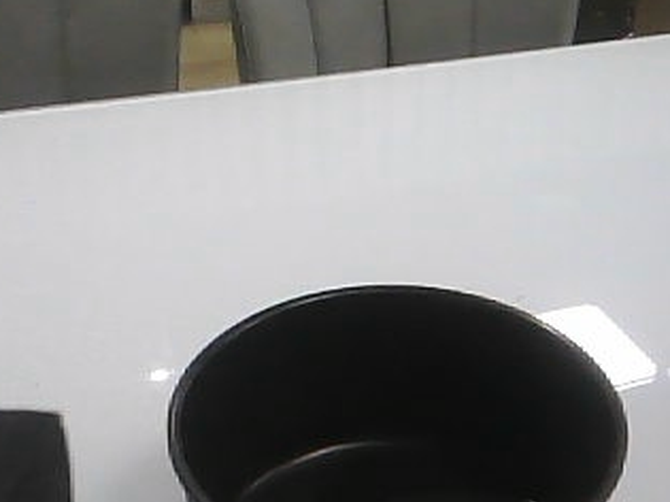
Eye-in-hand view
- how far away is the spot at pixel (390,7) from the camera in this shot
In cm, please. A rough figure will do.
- 133 centimeters.
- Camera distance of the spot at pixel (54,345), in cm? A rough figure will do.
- 56 centimeters.
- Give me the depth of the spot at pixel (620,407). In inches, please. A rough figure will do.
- 15 inches.
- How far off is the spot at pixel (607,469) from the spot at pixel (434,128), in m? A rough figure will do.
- 0.49 meters.
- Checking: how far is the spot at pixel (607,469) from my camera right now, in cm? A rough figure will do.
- 35 centimeters.
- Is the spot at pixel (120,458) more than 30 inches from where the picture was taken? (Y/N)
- N.
